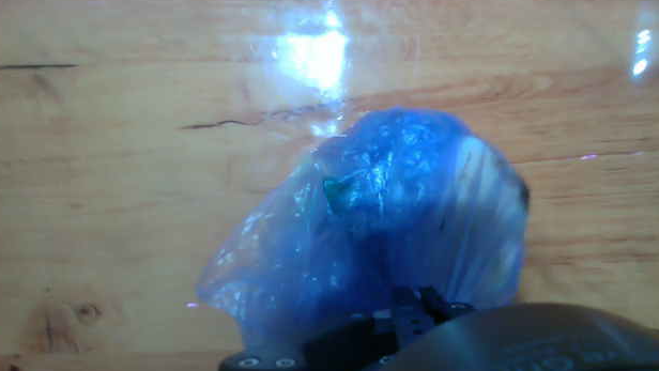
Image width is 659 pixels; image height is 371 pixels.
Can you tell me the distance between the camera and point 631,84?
442 millimetres

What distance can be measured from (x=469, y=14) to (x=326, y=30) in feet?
0.418

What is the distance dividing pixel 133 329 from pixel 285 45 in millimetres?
305

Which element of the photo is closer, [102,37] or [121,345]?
[102,37]

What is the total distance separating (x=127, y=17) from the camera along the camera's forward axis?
43.0 cm

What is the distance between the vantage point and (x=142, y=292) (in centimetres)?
46.3

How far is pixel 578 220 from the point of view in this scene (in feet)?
1.511

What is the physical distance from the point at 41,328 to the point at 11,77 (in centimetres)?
23.5

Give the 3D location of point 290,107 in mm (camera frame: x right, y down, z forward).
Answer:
(-36, -71, 442)

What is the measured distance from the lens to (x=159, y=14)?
0.430 metres

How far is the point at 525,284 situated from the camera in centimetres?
46.9

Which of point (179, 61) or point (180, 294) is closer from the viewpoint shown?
point (179, 61)

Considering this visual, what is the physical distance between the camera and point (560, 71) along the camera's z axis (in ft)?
1.441

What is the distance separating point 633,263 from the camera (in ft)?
1.533

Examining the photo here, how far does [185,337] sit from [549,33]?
440 millimetres

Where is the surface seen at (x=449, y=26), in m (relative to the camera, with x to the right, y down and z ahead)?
(0.108, -0.142, 0.433)

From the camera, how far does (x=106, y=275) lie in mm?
460

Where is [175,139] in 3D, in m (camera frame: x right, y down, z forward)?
(-0.140, -0.042, 0.445)

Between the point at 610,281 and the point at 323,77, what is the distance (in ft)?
1.113

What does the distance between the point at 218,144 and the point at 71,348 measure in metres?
0.243

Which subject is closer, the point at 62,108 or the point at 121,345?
the point at 62,108
